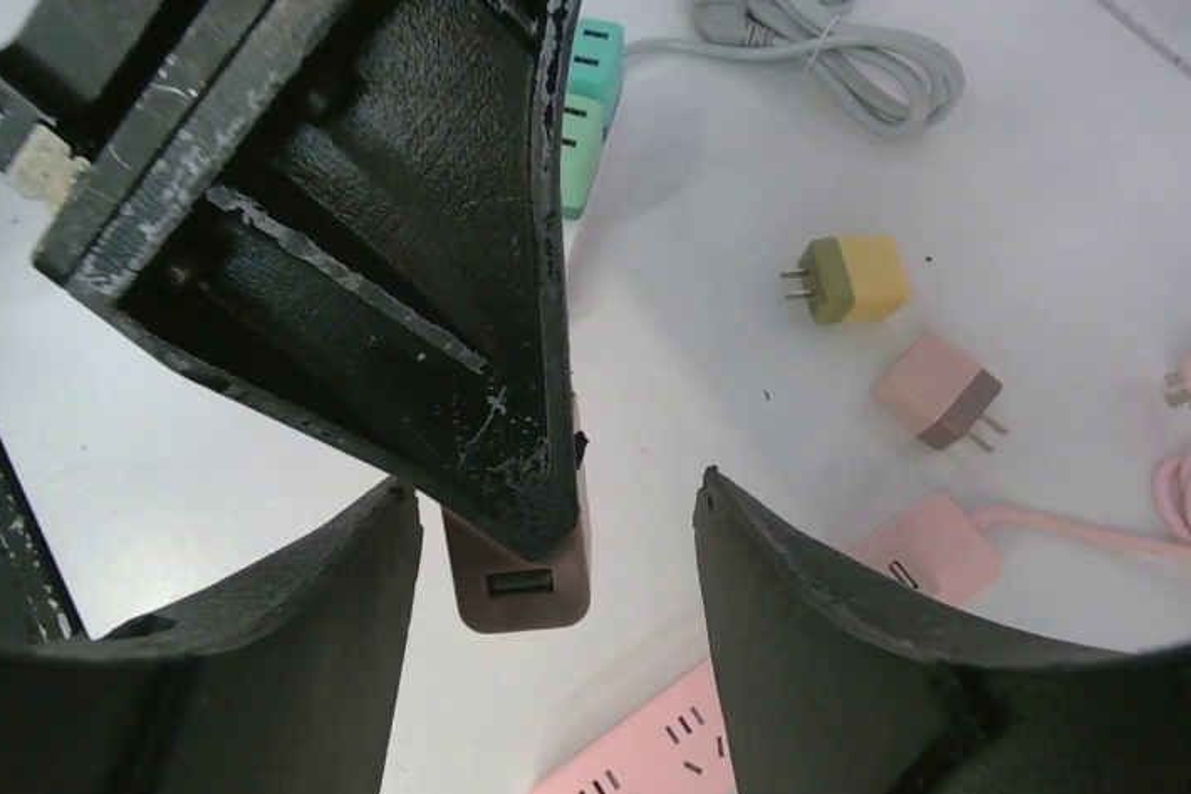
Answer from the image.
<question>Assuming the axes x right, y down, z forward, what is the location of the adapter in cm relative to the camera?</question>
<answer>(-0.9, 3.5, 13.5)</answer>
